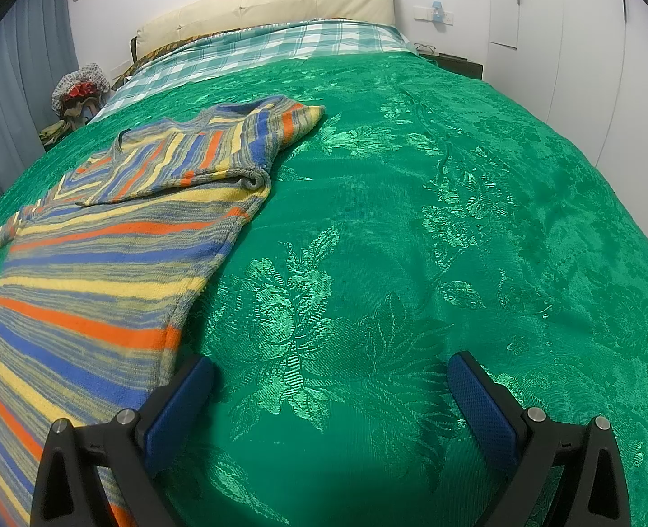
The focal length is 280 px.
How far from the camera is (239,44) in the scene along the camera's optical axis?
39.31 inches

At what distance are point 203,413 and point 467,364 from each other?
94 mm

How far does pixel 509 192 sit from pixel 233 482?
0.198 m

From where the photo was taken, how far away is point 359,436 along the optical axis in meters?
0.076

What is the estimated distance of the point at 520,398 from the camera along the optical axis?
0.073 meters

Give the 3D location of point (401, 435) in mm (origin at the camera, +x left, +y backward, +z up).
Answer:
(-25, -75, -55)

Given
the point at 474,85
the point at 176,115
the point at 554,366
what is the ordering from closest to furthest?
the point at 554,366 → the point at 474,85 → the point at 176,115

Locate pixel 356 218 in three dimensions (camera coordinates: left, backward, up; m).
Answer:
(-0.017, -0.143, 0.023)

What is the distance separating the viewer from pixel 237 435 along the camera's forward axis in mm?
79

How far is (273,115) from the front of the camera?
0.249 m

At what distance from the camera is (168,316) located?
0.111 m

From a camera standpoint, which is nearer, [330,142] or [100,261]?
[100,261]

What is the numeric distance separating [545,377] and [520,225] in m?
0.084

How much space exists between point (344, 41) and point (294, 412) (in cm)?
124.2

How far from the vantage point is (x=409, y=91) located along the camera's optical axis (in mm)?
293

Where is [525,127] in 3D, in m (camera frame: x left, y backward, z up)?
(-0.191, -0.191, 0.132)

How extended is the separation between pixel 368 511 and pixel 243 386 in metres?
0.062

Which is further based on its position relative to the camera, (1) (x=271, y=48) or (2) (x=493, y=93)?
(1) (x=271, y=48)

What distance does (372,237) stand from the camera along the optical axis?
133 millimetres

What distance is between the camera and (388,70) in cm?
43.0

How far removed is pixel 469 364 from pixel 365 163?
0.140m

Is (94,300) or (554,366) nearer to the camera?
(554,366)

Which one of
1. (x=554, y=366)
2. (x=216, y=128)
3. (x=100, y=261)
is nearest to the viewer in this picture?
(x=554, y=366)
